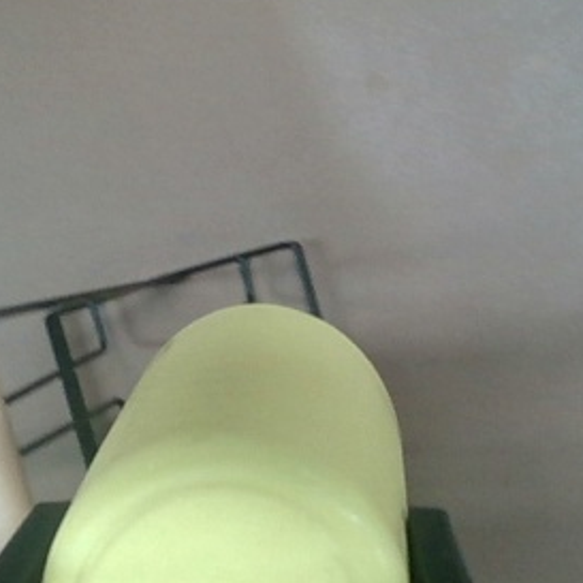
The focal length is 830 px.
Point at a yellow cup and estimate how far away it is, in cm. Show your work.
Pixel: (225, 581)
Endpoints: (60, 529), (402, 529)
Apparent size = 402 - 60 = 342 px
True size ≈ 5.3 cm
Distance = focal length * true size / apparent size = 830 * 5.3 / 342 = 12.9 cm
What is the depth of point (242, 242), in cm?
39.0
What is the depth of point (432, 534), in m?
0.140
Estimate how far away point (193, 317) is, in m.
0.395
